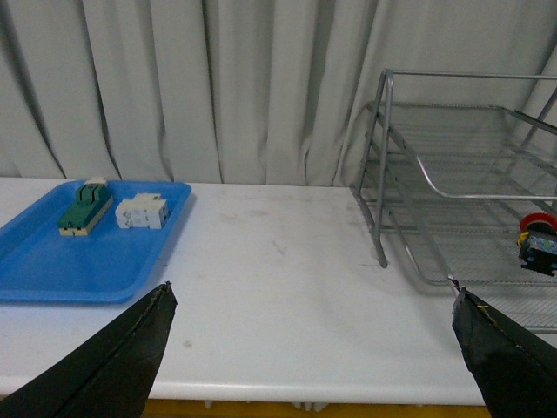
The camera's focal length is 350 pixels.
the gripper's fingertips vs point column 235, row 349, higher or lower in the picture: higher
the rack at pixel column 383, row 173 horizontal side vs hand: right
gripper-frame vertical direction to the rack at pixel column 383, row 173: down
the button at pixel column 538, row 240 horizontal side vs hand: right
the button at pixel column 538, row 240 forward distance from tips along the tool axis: 0.224 m
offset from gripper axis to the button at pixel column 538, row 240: right: 0.267 m, down: 0.137 m
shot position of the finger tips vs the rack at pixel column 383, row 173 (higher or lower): lower
